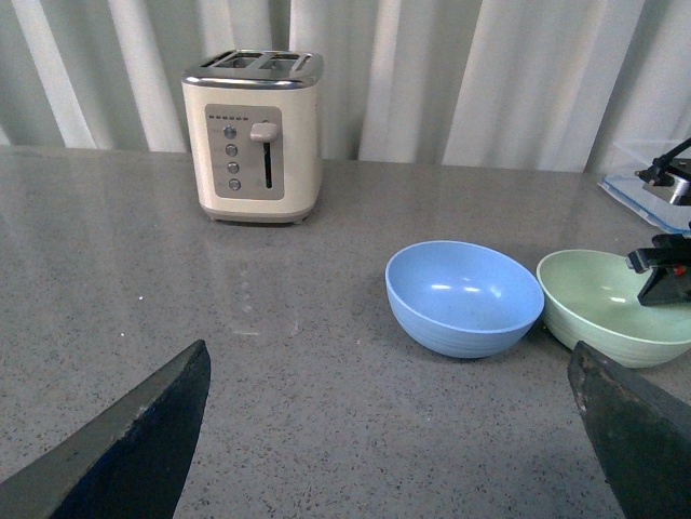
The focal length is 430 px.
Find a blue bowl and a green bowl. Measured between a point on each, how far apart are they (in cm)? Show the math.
Blue bowl: pixel (464, 300), depth ≈ 41.1 cm
Green bowl: pixel (591, 289), depth ≈ 42.3 cm
Offset across the image ≈ 12.9 cm
Depth offset = 42.3 − 41.1 = 1.2 cm
Straight-line distance = √(offset across the image² + depth offset²) = √(12.9² + 1.2²) = 13.0 cm
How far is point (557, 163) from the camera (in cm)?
78.8
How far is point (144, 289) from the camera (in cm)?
43.3
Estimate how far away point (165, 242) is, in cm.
51.3
